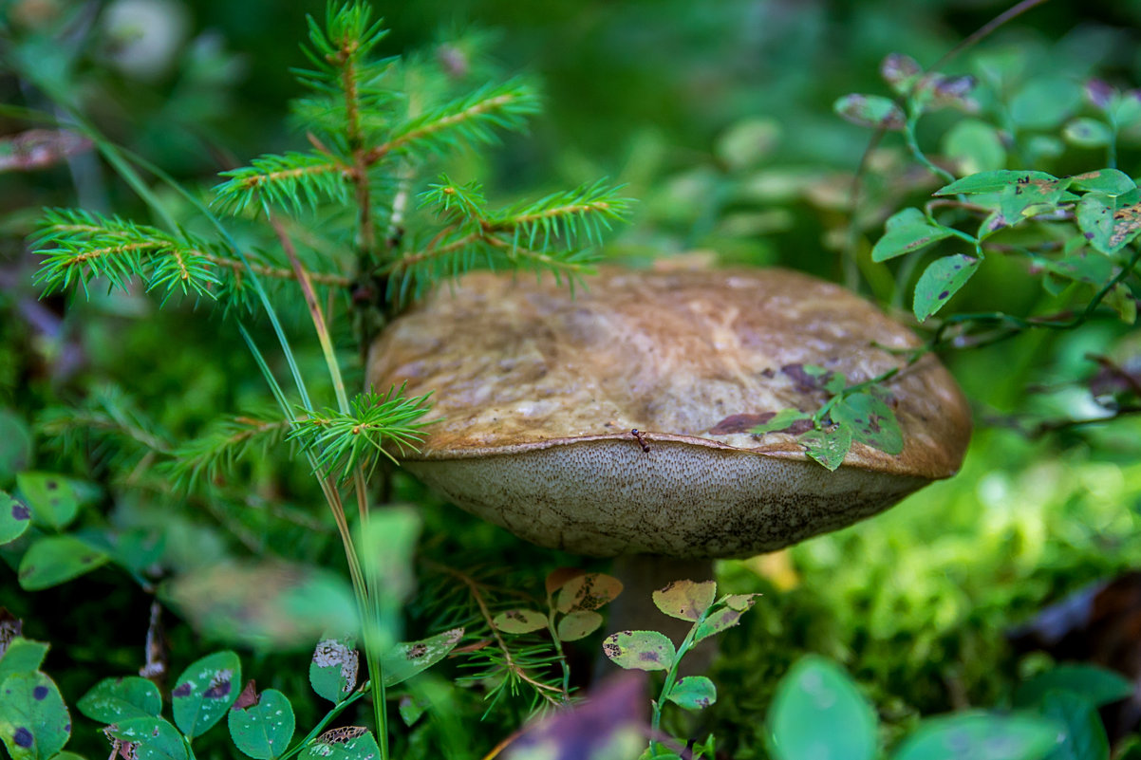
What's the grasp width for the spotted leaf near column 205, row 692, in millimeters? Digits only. 12
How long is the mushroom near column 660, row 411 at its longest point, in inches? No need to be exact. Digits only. 5
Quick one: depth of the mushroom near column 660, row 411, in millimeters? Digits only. 194
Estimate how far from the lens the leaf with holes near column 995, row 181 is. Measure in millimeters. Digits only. 190
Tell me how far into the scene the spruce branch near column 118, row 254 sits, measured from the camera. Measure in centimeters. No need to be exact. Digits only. 19
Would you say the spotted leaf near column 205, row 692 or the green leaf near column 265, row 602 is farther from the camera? spotted leaf
